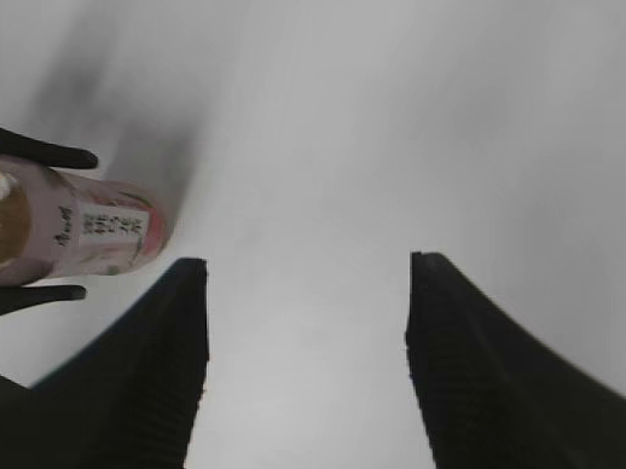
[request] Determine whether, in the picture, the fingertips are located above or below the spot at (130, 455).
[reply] above
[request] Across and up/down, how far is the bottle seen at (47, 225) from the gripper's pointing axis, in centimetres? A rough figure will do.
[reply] 12 cm left / 6 cm down
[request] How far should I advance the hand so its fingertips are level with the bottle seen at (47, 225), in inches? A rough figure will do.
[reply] 6 in
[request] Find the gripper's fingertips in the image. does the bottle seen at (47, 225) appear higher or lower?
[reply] higher
